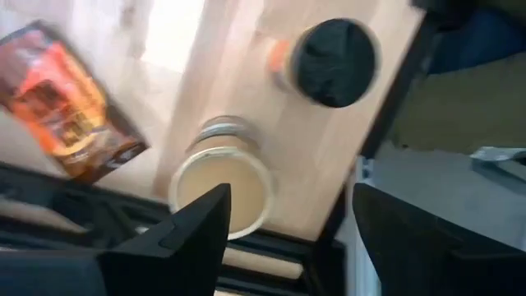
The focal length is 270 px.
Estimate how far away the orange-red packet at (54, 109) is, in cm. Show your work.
Actual span ≈ 7.1 cm
Opposite edges: (28, 130), (95, 77)
Span in the image = √((95 − 28)² + (130 − 77)²) = 85 px
Depth = focal length × actual span / span in the image = 270 × 7.1 / 85 = 22.6 cm
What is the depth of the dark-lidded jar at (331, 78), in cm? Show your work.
Actual span ≈ 4.3 cm
Opposite edges: (310, 27), (343, 106)
Span in the image = √((343 − 310)² + (106 − 27)²) = 86 px
Depth = focal length × actual span / span in the image = 270 × 4.3 / 86 = 13.5 cm
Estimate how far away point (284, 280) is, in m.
0.304
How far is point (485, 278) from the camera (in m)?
0.047
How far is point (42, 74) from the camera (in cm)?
20.8
